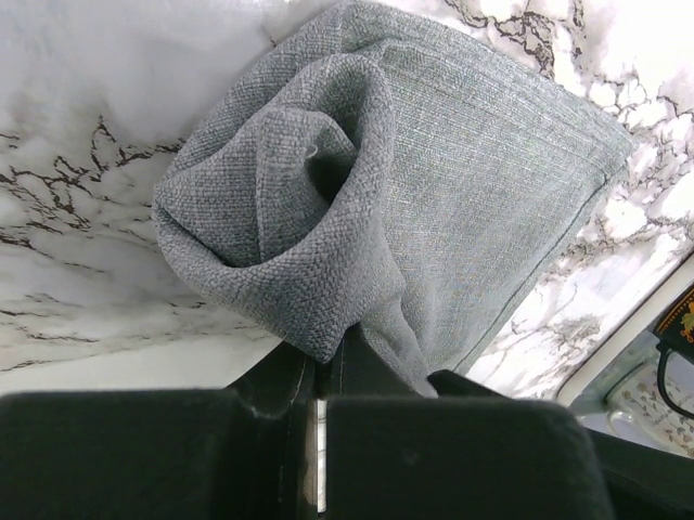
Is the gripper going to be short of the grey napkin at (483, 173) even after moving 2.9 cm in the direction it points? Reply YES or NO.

YES

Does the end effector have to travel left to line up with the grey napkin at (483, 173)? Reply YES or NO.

NO

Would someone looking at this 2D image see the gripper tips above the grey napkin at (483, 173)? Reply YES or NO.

NO

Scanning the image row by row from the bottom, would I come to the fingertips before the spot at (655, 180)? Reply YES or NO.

YES

